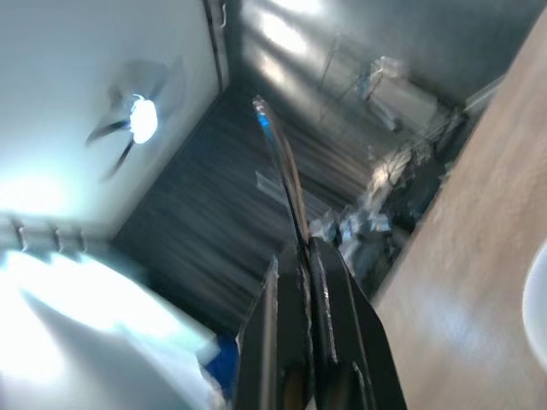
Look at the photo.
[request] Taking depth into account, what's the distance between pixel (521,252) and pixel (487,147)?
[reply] It comes to 10.9 inches.
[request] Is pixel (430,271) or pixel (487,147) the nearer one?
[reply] Pixel (430,271) is the nearer one.
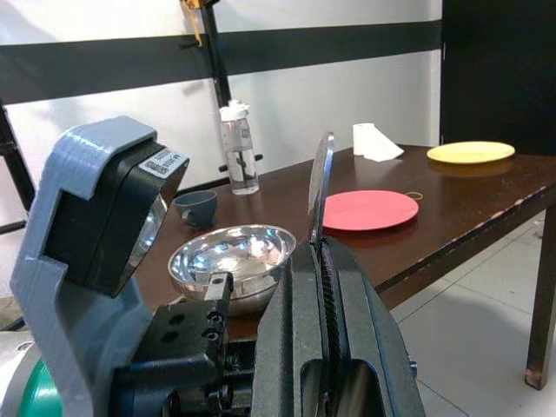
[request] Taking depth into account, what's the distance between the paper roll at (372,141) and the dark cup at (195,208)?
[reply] It comes to 23.1 inches.
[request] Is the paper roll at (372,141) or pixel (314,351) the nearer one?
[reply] Pixel (314,351) is the nearer one.
